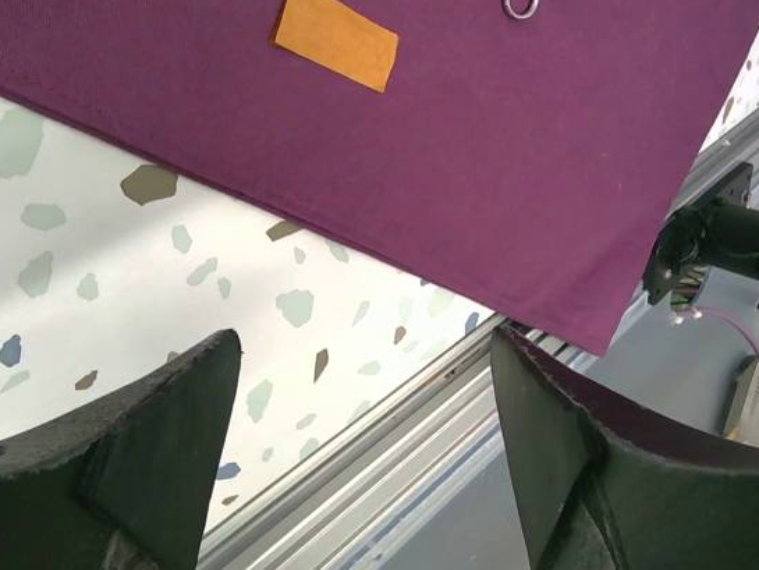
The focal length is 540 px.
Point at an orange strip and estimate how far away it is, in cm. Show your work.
Pixel: (321, 29)
Opposite edges: (323, 65), (351, 9)
Apparent size = √((351 - 323)² + (65 - 9)²) = 63 px
True size ≈ 2.5 cm
Distance = focal length · true size / apparent size = 540 · 2.5 / 63 = 21.4 cm
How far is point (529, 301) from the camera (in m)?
0.371
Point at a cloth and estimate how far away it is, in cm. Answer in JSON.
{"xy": [518, 162], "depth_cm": 31.5}
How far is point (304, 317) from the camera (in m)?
0.253
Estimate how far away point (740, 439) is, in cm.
89.6
